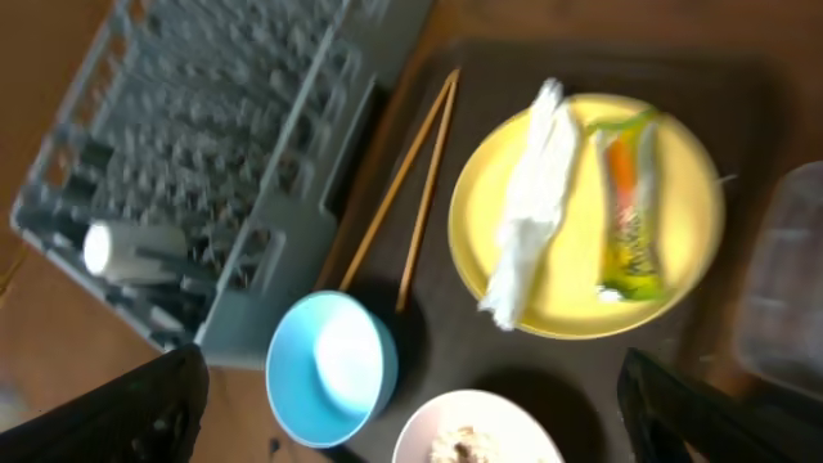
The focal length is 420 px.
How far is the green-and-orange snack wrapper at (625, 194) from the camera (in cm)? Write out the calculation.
Real size ~ 13.0 cm
Opposite edges: (622, 120), (631, 300)
Size in the image = sqrt((631 - 622)**2 + (300 - 120)**2) = 180 px
Distance = focal length * real size / size in the image = 420 * 13.0 / 180 = 30.3 cm
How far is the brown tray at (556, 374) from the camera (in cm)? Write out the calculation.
Real size ~ 27.2 cm
Opposite edges: (372, 247), (723, 267)
Size in the image = sqrt((723 - 372)**2 + (267 - 247)**2) = 352 px
Distance = focal length * real size / size in the image = 420 * 27.2 / 352 = 32.5 cm
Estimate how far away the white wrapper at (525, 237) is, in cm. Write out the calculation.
Real size ~ 18.3 cm
Opposite edges: (504, 328), (561, 93)
Size in the image = sqrt((561 - 504)**2 + (328 - 93)**2) = 242 px
Distance = focal length * real size / size in the image = 420 * 18.3 / 242 = 31.8 cm
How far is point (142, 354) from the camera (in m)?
0.526
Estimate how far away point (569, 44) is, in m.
0.357
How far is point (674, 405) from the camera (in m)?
0.073
